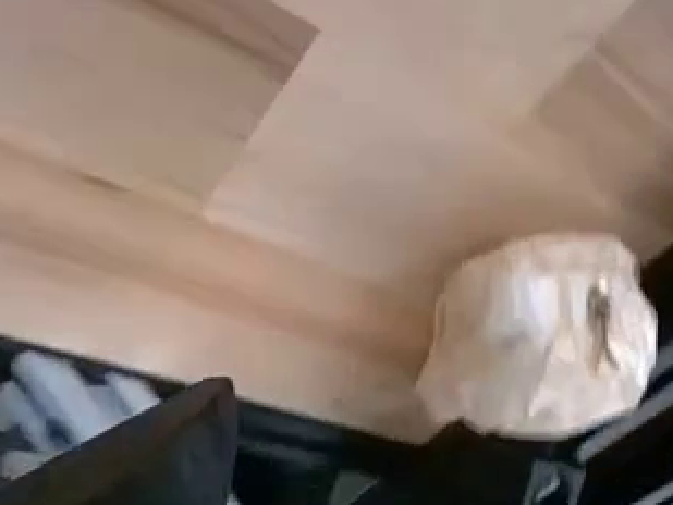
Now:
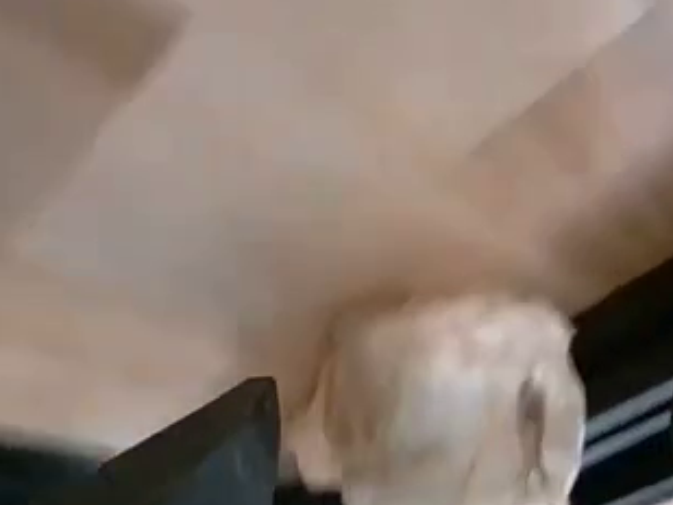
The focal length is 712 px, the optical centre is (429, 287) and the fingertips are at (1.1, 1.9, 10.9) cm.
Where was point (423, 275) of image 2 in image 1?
[514, 221]
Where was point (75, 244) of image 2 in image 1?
[251, 211]
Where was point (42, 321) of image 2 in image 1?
[229, 278]
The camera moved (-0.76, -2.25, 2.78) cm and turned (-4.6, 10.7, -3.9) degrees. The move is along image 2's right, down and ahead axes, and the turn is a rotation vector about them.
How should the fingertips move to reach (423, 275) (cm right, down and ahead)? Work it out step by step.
Match in image 1: (514, 221)
Lens distortion: small
With the camera's turn undone = (514, 221) rotated by (4.6, -10.7, 3.9) degrees = (387, 165)
Disparity in y = 165 − 275 = -110 px
Pixels from centre = 165 − 287 = -122 px
Depth = (focal length × move down − pixels from centre × move ahead) / disparity = (712 × (-2.25) − (-122) × 2.78) / (-110) = (-1602 − (-339.16)) / (-110) = -1262.84 / (-110) = 11.5 cm
Right of the camera = (x − centre x) × depth / focal length = (423 − 429) × 11.5 / 712 = -0.1 cm
Down from the camera = (y − centre y) × depth / focal length = (275 − 287) × 11.5 / 712 = -0.2 cm
From the fingertips = (right, down, depth) − fingertips = (-0.1, -0.2, 11.5) − (1.1, 1.9, 10.9) = (-1.2, -2.1, 0.6) cm
If I closed now, would that point be between the fingertips? maybe
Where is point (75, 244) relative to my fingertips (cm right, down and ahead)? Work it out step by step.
Match in image 1: (251, 211)
Lens distortion: small
With the camera's turn undone = (251, 211) rotated by (4.6, -10.7, 3.9) degrees = (106, 127)
Disparity in y = 127 − 244 = -117 px
Pixels from centre = 127 − 287 = -160 px
Depth = (focal length × move down − pixels from centre × move ahead) / disparity = (712 × (-2.25) − (-160) × 2.78) / (-117) = (-1602 − (-444.8)) / (-117) = -1157.2 / (-117) = 9.9 cm
Right of the camera = (x − centre x) × depth / focal length = (75 − 429) × 9.9 / 712 = -4.9 cm
Down from the camera = (y − centre y) × depth / focal length = (244 − 287) × 9.9 / 712 = -0.6 cm
From the fingertips = (right, down, depth) − fingertips = (-4.9, -0.6, 9.9) − (1.1, 1.9, 10.9) = (-6.0, -2.5, -1.0) cm
If I closed now, would that point be between the fingertips? no
